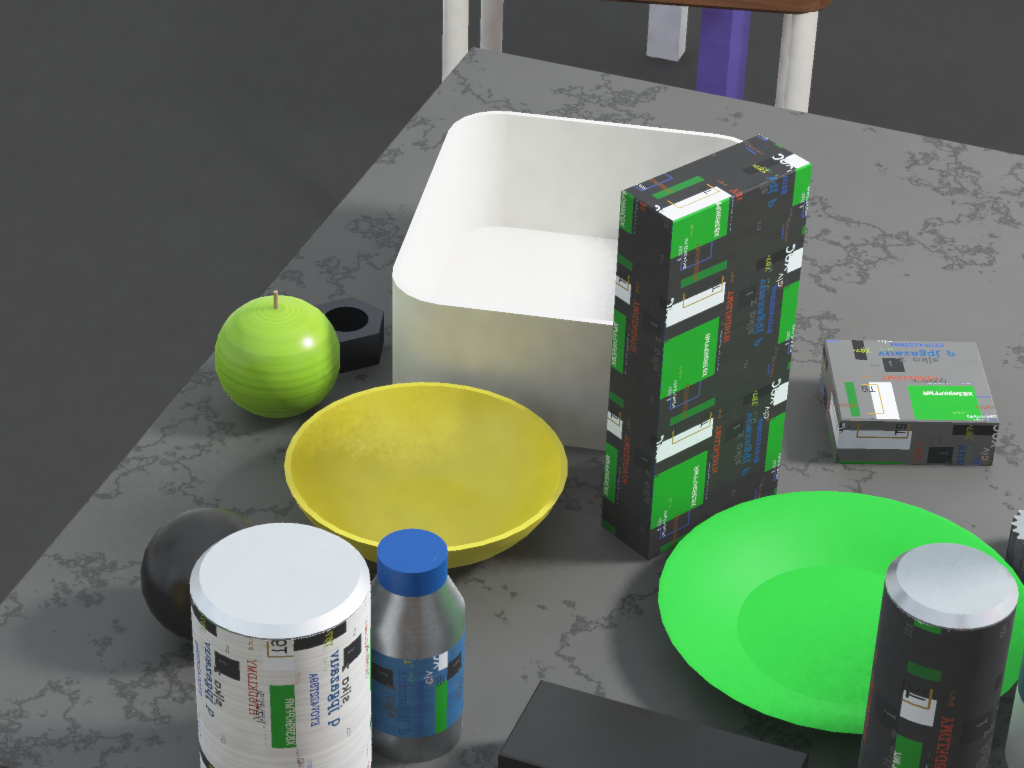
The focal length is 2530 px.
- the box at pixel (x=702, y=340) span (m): 0.199
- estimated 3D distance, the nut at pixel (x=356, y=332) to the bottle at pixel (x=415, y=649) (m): 0.313
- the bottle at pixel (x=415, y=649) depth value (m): 1.070
